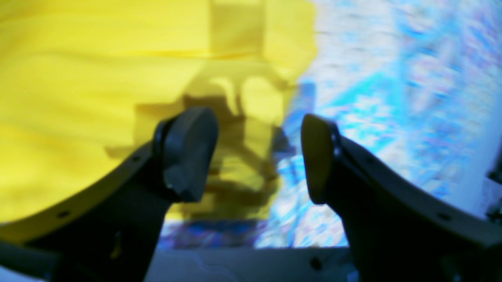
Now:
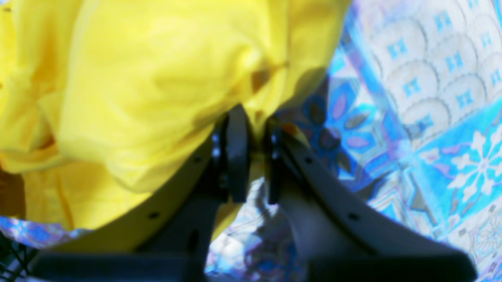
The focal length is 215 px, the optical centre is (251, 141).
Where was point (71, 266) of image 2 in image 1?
on the gripper
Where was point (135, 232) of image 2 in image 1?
on the gripper
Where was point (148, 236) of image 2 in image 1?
on the gripper
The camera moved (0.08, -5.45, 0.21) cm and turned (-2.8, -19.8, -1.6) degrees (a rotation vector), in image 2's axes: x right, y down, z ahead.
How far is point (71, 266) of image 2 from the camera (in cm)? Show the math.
Same point in image 1: it moves with the camera, so can't triangulate
Depth by eye ≈ 3.8 cm
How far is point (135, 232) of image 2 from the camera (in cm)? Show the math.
Same point in image 1: it moves with the camera, so can't triangulate
Depth by eye ≈ 5.1 cm
